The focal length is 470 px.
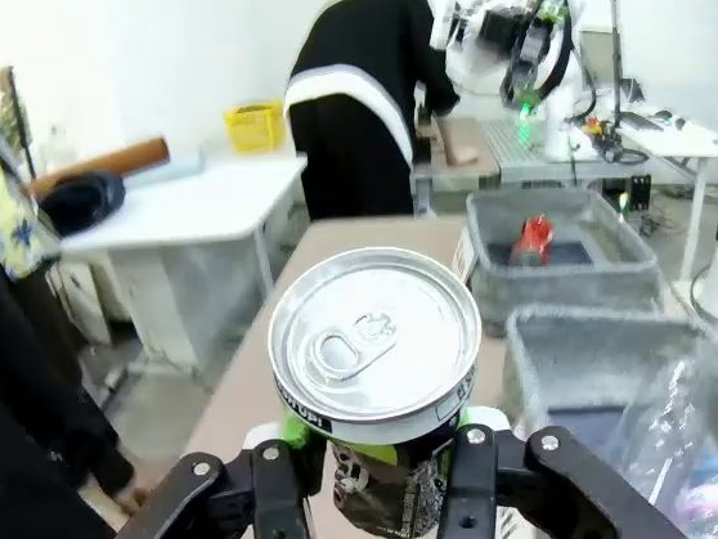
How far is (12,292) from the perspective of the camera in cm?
83.4

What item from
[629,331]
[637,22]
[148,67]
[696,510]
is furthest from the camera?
[637,22]

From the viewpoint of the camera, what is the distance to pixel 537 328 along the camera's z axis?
0.402 meters

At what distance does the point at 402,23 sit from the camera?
1.301 meters

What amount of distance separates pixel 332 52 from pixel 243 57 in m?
1.582

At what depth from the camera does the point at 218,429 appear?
459 millimetres

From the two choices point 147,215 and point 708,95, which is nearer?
point 147,215

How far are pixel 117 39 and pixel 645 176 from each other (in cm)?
216.2

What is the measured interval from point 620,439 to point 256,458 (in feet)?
1.261

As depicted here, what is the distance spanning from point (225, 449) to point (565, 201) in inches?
25.00

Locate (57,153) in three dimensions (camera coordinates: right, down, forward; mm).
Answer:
(-1353, -519, 1746)

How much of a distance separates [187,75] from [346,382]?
2.267 meters

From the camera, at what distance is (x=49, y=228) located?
0.986 m

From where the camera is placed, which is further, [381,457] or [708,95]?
[708,95]

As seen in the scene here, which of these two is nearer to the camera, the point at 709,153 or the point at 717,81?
the point at 709,153

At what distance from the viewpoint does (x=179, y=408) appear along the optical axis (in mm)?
1732

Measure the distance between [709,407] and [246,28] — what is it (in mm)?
2953

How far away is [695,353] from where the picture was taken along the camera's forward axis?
0.374m

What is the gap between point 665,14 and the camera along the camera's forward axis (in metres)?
2.304

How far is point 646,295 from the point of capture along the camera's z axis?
49.2cm

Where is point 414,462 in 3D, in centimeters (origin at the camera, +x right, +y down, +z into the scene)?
(1.5, 5.3, 12.0)

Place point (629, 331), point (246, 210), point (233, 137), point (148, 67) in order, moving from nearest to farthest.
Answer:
point (629, 331), point (246, 210), point (148, 67), point (233, 137)

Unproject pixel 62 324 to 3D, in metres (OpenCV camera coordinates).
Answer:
(-0.741, 0.139, 0.999)
